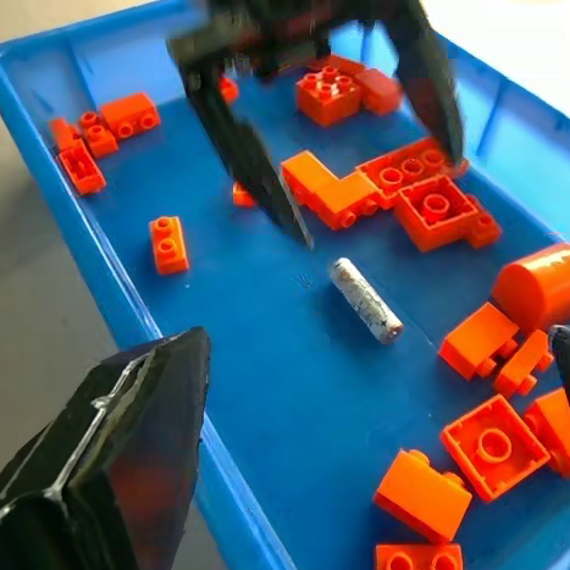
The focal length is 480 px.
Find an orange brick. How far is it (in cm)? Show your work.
Pixel: (430, 501)
Edges: (389, 472), (460, 519)
Span in the image = √((460 - 389)² + (519 - 472)²) = 85 px
Actual span ≈ 2.8 cm
Depth = focal length × actual span / span in the image = 480 × 2.8 / 85 = 15.8 cm
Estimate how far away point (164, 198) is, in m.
0.274
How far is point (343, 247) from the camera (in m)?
0.253
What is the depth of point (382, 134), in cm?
30.7
